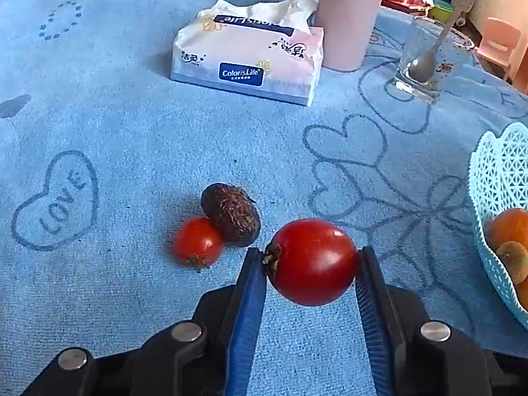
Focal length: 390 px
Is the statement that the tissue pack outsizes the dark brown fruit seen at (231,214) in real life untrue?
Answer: No
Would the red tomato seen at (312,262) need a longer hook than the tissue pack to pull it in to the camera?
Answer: No
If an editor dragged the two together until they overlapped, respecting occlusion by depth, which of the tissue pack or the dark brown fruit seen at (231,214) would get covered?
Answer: The tissue pack
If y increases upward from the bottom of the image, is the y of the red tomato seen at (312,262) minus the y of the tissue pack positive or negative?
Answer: Negative
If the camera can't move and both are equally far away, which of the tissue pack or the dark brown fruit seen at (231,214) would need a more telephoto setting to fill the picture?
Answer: The dark brown fruit
